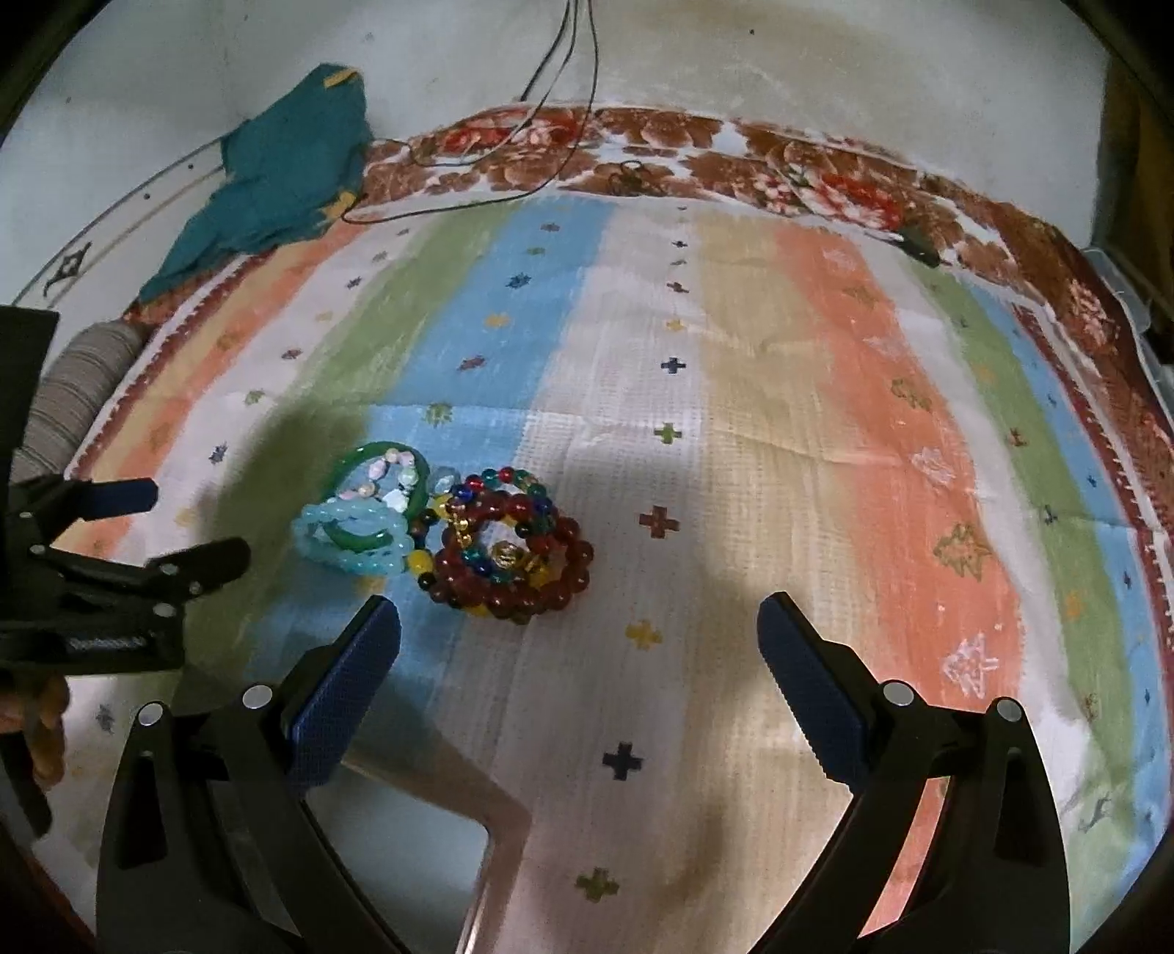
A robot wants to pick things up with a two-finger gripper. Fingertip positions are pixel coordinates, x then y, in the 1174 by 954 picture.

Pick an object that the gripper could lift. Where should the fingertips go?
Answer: [[492, 625], [517, 464]]

